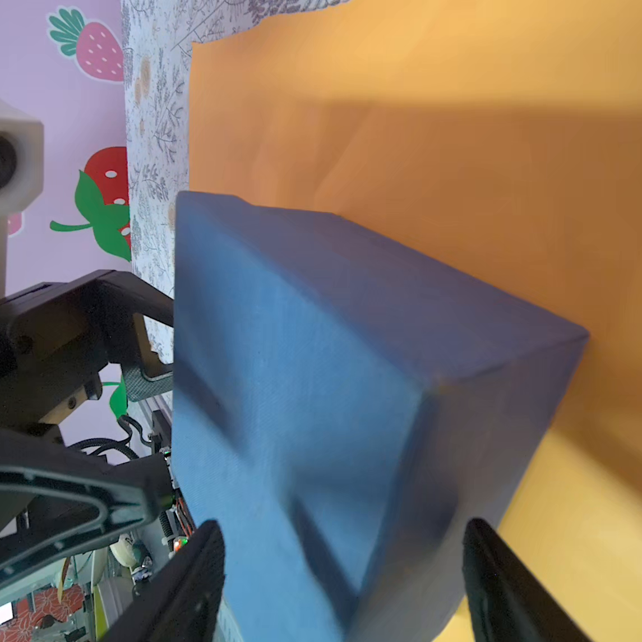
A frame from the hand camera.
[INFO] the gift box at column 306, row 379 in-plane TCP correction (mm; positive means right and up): [-7, 38]
